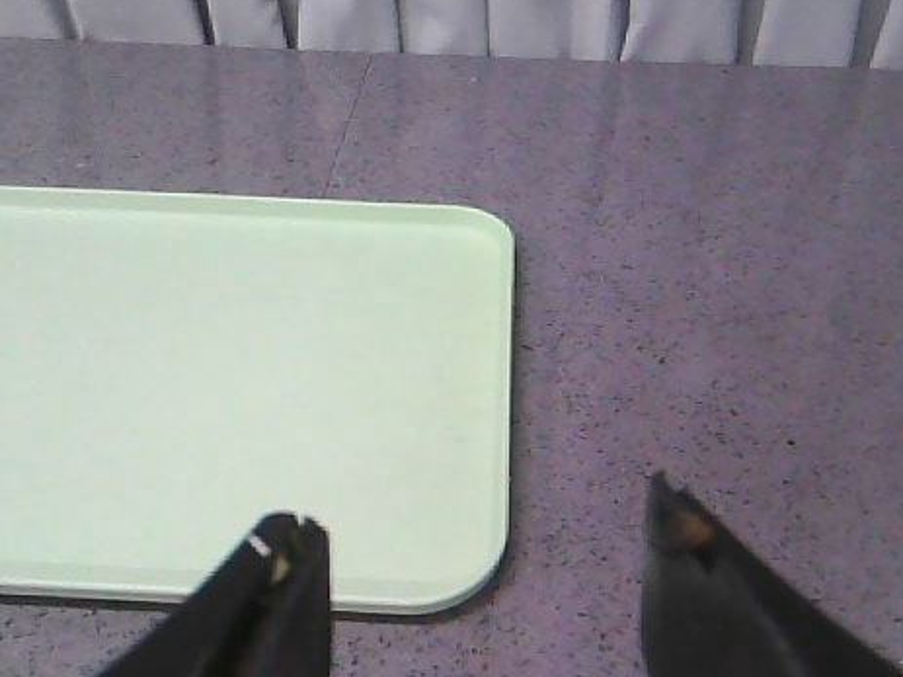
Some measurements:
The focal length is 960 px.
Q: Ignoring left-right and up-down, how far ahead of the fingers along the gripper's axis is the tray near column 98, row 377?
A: about 29.4 centimetres
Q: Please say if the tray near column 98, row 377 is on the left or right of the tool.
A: left
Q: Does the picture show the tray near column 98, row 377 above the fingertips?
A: yes
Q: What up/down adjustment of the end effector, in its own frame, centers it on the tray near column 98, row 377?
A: 10.8 centimetres down
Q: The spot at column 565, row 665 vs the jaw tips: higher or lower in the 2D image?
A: lower
